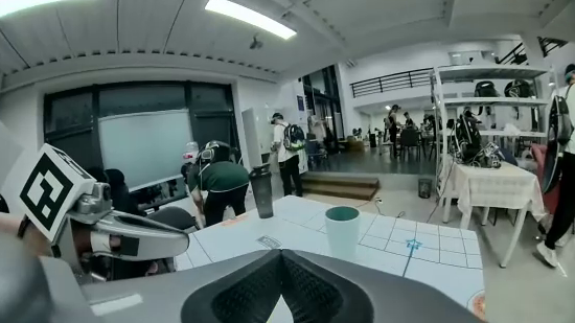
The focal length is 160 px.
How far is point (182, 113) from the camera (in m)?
2.67
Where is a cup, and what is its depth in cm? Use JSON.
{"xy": [342, 232], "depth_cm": 30.5}
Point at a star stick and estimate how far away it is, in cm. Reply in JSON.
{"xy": [413, 247], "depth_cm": 31.0}
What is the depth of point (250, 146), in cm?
317.2
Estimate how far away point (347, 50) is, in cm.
246.1
